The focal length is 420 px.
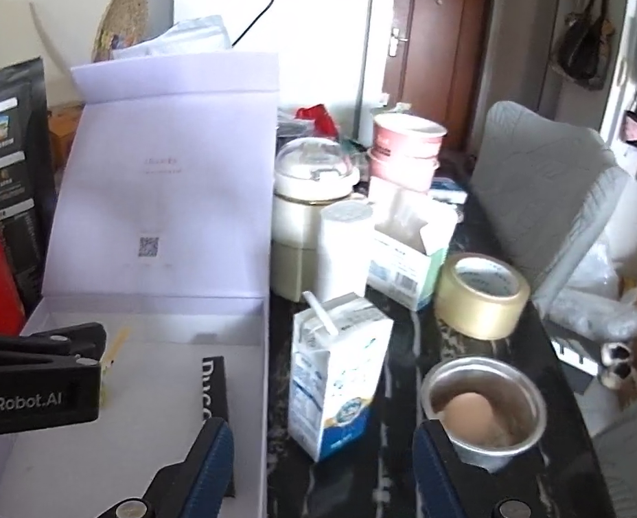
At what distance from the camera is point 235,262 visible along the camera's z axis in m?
0.368

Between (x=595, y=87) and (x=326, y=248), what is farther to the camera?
(x=595, y=87)

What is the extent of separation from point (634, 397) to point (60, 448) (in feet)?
5.613

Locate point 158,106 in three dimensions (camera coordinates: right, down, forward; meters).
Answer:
(-0.169, -0.168, 0.413)

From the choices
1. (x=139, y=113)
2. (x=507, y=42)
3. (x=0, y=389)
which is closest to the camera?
(x=0, y=389)

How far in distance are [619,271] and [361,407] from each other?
7.002ft

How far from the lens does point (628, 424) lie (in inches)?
15.61

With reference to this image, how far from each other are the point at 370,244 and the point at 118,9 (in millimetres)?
531

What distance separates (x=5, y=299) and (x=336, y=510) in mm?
315

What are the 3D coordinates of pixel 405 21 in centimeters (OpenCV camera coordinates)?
(74.0, -210.9, 325.3)

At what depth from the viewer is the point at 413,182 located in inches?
18.84

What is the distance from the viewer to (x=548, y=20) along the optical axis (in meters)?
2.316

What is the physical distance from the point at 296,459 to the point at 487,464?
142 mm

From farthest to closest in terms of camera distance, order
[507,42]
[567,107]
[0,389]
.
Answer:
[507,42] > [567,107] > [0,389]

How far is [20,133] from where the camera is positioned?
0.318 meters

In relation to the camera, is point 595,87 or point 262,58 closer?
point 262,58

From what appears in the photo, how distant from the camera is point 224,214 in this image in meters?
0.379

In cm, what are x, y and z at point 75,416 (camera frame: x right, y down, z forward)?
(-7.8, 4.7, 11.1)

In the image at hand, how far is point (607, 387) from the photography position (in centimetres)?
133.5

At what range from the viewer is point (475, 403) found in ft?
0.993

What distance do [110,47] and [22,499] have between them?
606mm

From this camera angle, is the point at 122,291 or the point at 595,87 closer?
the point at 122,291

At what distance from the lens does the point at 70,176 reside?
1.249 ft
